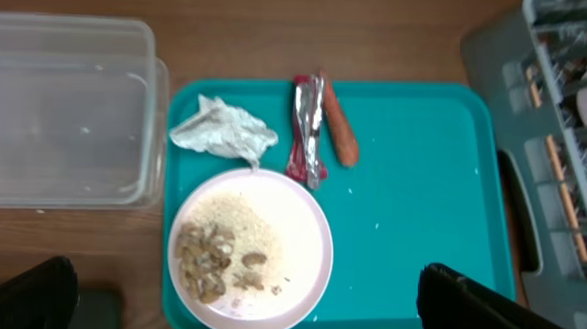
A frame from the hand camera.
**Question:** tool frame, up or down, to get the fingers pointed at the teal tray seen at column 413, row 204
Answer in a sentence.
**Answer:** In the gripper's own frame, the vertical direction toward the teal tray seen at column 413, row 204 is down.

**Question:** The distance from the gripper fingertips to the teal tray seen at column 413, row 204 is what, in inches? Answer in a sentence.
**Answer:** From the fingertips, the distance to the teal tray seen at column 413, row 204 comes to 16.2 inches.

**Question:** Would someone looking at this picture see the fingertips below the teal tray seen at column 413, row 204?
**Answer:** Yes.

